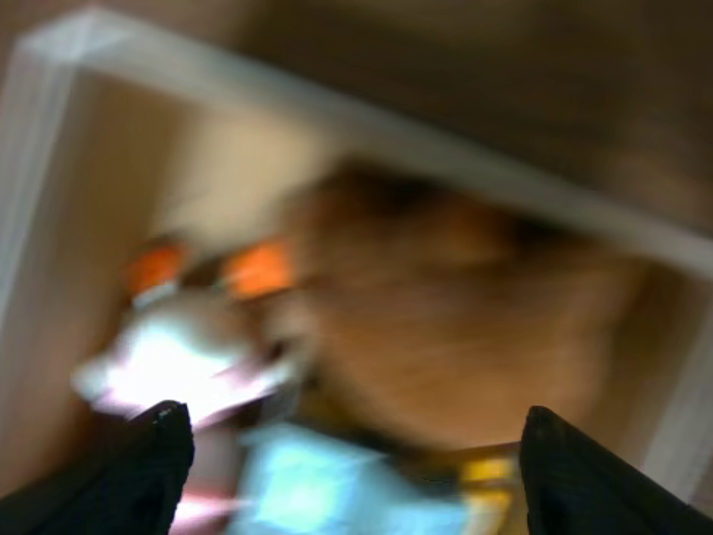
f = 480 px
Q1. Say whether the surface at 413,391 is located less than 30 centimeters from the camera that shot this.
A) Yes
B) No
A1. A)

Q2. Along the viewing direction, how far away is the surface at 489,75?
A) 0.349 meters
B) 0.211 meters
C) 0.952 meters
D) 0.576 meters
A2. B)

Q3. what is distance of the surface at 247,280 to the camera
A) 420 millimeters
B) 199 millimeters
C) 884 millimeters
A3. B)

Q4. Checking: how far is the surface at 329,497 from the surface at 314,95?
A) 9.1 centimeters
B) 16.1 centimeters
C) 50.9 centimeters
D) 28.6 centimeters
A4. B)

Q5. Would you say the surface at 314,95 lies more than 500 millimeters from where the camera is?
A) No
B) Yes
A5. A)

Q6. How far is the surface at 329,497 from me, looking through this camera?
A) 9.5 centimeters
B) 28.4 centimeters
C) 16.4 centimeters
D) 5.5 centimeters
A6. C)

